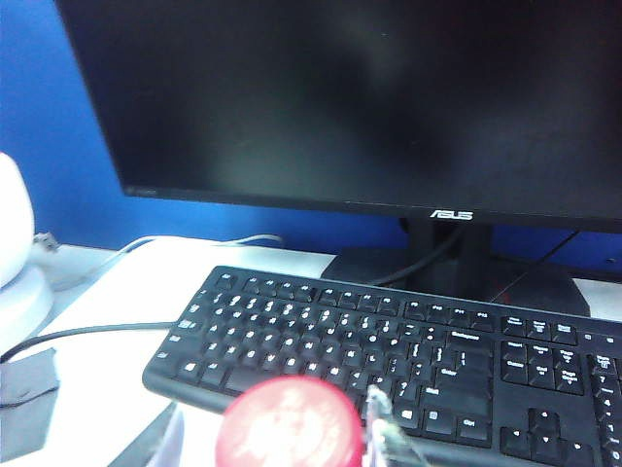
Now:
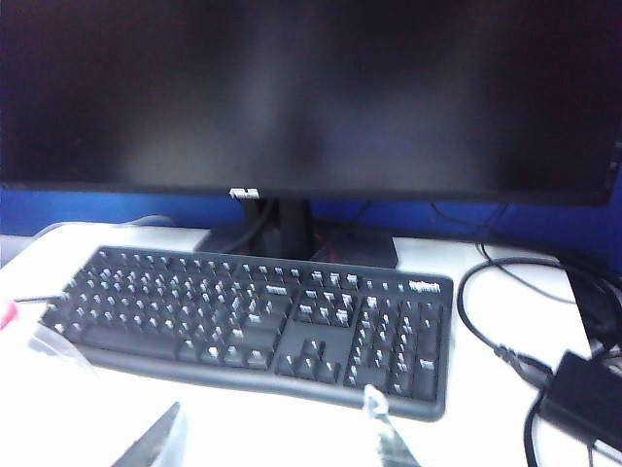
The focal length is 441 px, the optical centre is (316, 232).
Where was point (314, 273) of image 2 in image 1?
[511, 320]
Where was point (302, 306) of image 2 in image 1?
[511, 363]
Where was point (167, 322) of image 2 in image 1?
[333, 371]
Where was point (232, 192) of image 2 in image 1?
[435, 214]
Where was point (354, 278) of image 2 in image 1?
[567, 330]
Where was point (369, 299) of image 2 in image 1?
[600, 359]
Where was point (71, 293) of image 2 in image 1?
[197, 324]
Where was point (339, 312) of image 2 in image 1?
[566, 375]
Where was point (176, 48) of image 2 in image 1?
[426, 26]
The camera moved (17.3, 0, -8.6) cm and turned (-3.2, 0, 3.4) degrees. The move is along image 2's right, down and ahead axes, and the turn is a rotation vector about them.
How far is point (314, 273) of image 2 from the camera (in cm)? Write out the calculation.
In image 1: (511, 320)
Lens distortion: small
Corrected for the turn = (511, 320) rotated by (3.2, 0, -3.4) degrees = (513, 283)
Disparity in x = 513 - 314 = 199 px
Pixels from centre = 513 - 316 = 197 px
Depth = (focal length × move right - pixels from centre × move ahead) / disparity = (441 × 17.3 - 197 × (-8.6)) / 199 = (7629.3 - (-1694.2)) / 199 = 9323.5 / 199 = 46.9 cm
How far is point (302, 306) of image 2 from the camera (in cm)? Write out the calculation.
In image 1: (511, 363)
Lens distortion: small
Corrected for the turn = (511, 363) rotated by (3.2, 0, -3.4) degrees = (515, 325)
Disparity in x = 515 - 302 = 213 px
Pixels from centre = 515 - 316 = 199 px
Depth = (focal length × move right - pixels from centre × move ahead) / disparity = (441 × 17.3 - 199 × (-8.6)) / 213 = (7629.3 - (-1711.4)) / 213 = 9340.7 / 213 = 43.9 cm
